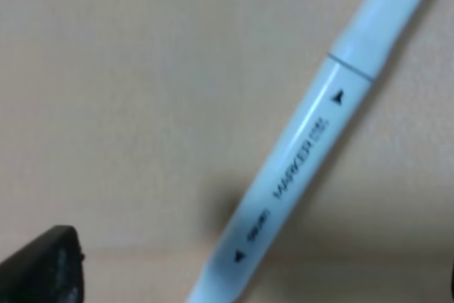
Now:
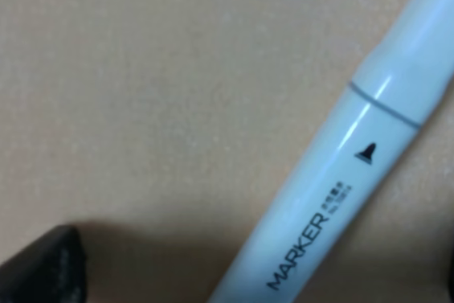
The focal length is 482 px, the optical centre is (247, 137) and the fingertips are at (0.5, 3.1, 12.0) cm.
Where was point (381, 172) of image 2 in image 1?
[348, 111]
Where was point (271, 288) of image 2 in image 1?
[276, 198]
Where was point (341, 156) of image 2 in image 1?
[320, 100]
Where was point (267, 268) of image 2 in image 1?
[273, 182]
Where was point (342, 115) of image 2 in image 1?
[321, 73]
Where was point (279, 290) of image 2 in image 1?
[281, 199]
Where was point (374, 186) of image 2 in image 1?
[344, 122]
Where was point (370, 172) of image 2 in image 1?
[340, 111]
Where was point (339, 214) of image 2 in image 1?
[321, 141]
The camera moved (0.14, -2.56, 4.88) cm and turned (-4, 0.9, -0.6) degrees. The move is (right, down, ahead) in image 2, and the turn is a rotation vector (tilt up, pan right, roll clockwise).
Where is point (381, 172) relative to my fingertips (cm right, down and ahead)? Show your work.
Match in image 1: (348, 111)
Lens distortion: small
With the camera's turn undone = (348, 111) rotated by (4, -0.9, 0.6) degrees = (341, 78)
Shift in y = 78 - 172 = -94 px
Pixels from centre = 78 - 137 = -59 px
Depth = (focal length * move down - pixels from centre * move ahead) / shift = (482 * (-2.56) - (-59) * 4.88) / (-94) = (-1233.92 - (-287.92)) / (-94) = -946 / (-94) = 10.1 cm
Right of the camera = (x - centre x) * depth / focal length = (381 - 247) * 10.1 / 482 = 2.8 cm
Down from the camera = (y - centre y) * depth / focal length = (172 - 137) * 10.1 / 482 = 0.7 cm
Offset = (right, down, depth) - fingertips = (2.8, 0.7, 10.1) - (0.5, 3.1, 12.0) = (2.3, -2.4, -1.9) cm
Between the fingers? no
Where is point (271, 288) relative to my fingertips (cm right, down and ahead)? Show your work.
Match in image 1: (276, 198)
Lens distortion: small
With the camera's turn undone = (276, 198) rotated by (4, -0.9, 0.6) degrees = (268, 164)
Shift in y = 164 - 288 = -124 px
Pixels from centre = 164 - 137 = 27 px
Depth = (focal length * move down - pixels from centre * move ahead) / shift = (482 * (-2.56) - 27 * 4.88) / (-124) = (-1233.92 - 131.76) / (-124) = -1365.68 / (-124) = 11.0 cm
Right of the camera = (x - centre x) * depth / focal length = (271 - 247) * 11.0 / 482 = 0.5 cm
Down from the camera = (y - centre y) * depth / focal length = (288 - 137) * 11.0 / 482 = 3.4 cm
Offset = (right, down, depth) - fingertips = (0.5, 3.4, 11.0) - (0.5, 3.1, 12.0) = (0.0, 0.3, -1.0) cm
Between the fingers? yes
